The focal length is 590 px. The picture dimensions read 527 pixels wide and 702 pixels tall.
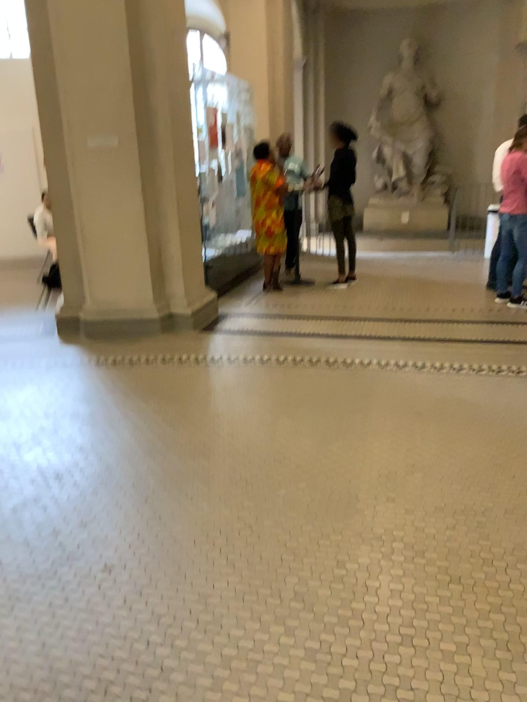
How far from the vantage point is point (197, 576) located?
2.08m

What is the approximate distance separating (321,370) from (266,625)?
7.81ft

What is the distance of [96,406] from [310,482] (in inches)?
62.7

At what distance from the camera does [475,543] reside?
7.21 feet

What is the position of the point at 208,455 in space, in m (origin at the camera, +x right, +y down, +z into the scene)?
(-0.28, 0.53, 2.93)

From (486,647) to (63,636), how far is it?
4.23 feet

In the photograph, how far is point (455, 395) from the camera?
11.8ft

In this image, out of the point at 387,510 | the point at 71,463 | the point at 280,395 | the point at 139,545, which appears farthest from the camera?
the point at 280,395

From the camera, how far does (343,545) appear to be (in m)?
2.21

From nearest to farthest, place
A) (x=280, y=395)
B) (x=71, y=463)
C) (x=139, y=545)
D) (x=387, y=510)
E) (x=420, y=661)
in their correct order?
(x=420, y=661), (x=139, y=545), (x=387, y=510), (x=71, y=463), (x=280, y=395)

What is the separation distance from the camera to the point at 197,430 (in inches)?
126

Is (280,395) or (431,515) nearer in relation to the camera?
(431,515)

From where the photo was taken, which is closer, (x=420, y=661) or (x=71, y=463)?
(x=420, y=661)

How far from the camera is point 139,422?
3.35m

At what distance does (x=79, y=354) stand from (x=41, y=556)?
2.61 m

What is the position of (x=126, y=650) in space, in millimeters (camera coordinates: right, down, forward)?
(-416, 907, 1760)

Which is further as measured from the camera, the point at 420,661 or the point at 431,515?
the point at 431,515

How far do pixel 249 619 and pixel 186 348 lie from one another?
296 centimetres

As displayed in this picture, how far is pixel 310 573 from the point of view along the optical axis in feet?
6.79

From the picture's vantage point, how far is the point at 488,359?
405 centimetres

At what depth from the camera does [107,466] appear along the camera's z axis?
9.37ft

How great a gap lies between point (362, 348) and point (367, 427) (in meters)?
1.29

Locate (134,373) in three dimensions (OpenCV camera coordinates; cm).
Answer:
(-93, 17, 416)
